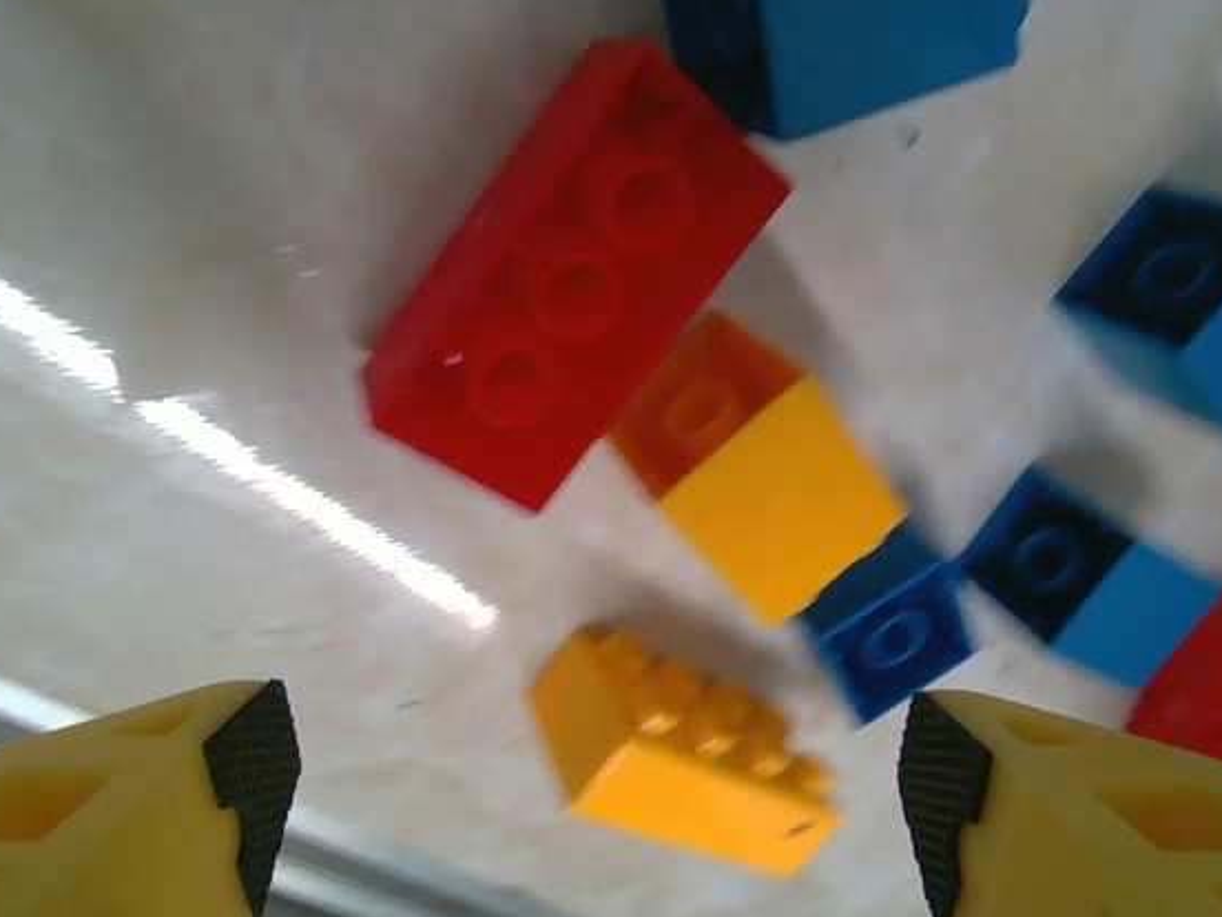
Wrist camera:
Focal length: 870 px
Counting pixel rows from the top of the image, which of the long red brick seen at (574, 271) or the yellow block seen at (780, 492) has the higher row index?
the yellow block
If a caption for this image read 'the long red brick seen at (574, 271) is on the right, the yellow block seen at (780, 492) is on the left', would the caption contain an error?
yes
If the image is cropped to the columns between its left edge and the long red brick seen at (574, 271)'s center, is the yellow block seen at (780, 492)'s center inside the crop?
no
